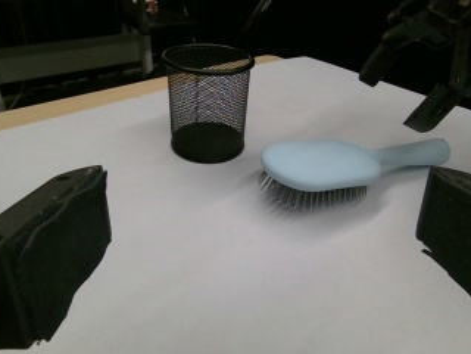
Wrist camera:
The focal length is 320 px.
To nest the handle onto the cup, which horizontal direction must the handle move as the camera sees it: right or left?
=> left
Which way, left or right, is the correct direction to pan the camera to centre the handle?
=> right
